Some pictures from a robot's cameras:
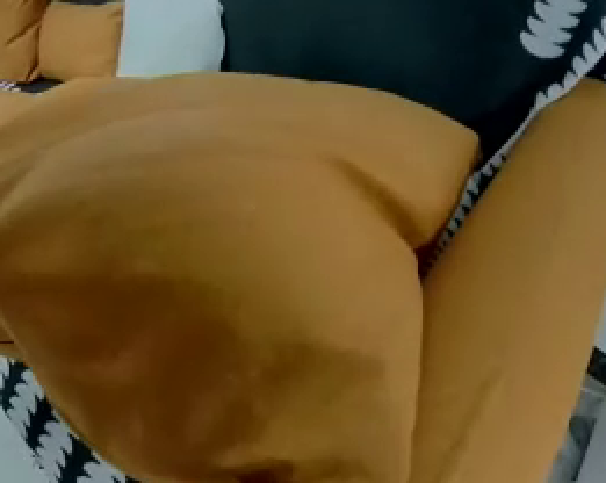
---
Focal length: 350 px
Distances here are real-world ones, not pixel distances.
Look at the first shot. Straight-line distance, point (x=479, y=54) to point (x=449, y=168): 21.1 centimetres.
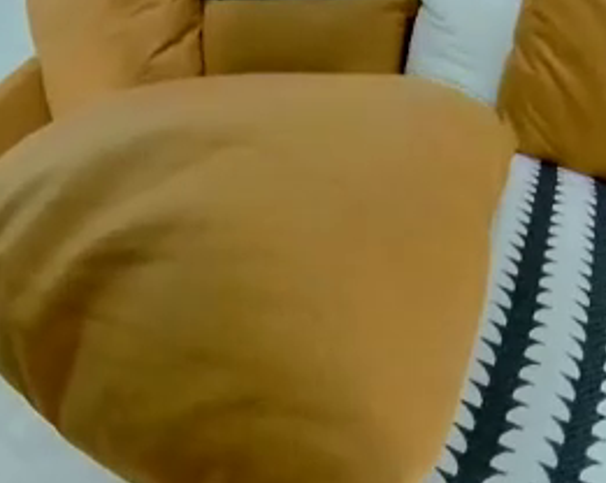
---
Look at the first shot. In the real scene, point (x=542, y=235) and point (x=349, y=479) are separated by 17.6 centimetres, point to point.
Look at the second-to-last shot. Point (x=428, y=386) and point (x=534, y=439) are 5.5 centimetres apart.
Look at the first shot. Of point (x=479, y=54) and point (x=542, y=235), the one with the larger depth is point (x=479, y=54).
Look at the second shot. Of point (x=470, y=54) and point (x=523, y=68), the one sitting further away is point (x=470, y=54).
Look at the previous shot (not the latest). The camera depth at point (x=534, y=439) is 11.2 centimetres.
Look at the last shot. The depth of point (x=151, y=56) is 56.5 centimetres.
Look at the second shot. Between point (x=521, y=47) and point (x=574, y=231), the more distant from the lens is point (x=521, y=47).
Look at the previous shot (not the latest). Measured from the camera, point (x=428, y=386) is 12.5 centimetres away.
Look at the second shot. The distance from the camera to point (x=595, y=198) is 31.4 centimetres.
